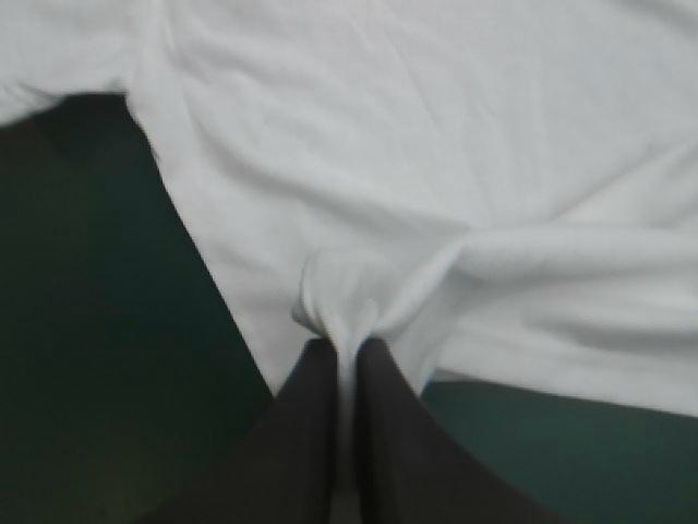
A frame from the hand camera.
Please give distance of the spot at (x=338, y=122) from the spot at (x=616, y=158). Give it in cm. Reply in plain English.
The distance is about 12.2 cm.
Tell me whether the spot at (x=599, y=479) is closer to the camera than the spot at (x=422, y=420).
no
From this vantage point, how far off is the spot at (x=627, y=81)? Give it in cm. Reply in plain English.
Maybe 24.8 cm.
